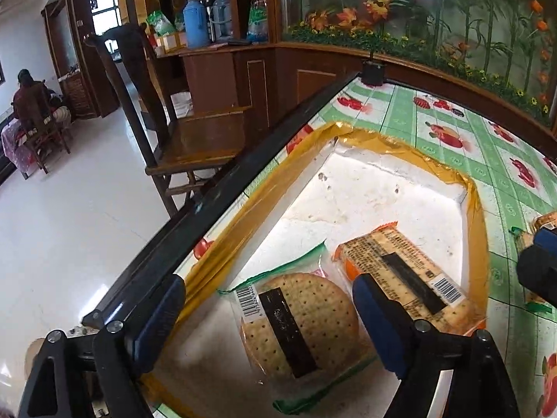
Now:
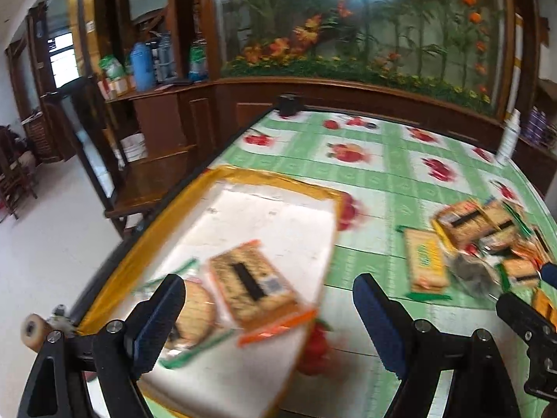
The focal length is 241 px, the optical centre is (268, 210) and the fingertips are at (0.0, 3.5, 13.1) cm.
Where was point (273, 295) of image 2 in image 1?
[453, 305]
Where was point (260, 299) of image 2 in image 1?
[440, 310]
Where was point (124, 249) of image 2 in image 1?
[204, 217]
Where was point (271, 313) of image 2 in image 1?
[455, 331]
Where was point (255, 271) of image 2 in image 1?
[418, 268]
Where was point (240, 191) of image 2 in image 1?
[354, 157]
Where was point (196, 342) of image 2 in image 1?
[334, 374]
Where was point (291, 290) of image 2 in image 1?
[468, 298]
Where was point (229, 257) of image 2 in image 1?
[371, 243]
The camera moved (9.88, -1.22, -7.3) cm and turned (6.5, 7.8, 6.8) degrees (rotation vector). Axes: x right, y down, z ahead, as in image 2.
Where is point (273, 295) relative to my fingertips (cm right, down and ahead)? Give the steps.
Match in image 1: (453, 305)
Lens distortion: too large to triangulate
Depth by eye ≈ 18.8 cm
Right of the camera ≈ 0.4 cm
Down from the camera ≈ 6.9 cm
Offset = (right, down, depth) − fingertips = (0.4, 6.9, 18.8) − (0.0, 3.5, 13.1) = (0.4, 3.4, 5.7) cm
If I closed now, would that point be between the fingertips? no
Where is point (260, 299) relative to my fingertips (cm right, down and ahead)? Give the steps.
Match in image 1: (440, 310)
Lens distortion: too large to triangulate
Depth by eye ≈ 18.7 cm
Right of the camera ≈ -0.7 cm
Down from the camera ≈ 7.2 cm
Offset = (right, down, depth) − fingertips = (-0.7, 7.2, 18.7) − (0.0, 3.5, 13.1) = (-0.7, 3.7, 5.6) cm
If I closed now, would that point be between the fingertips? no
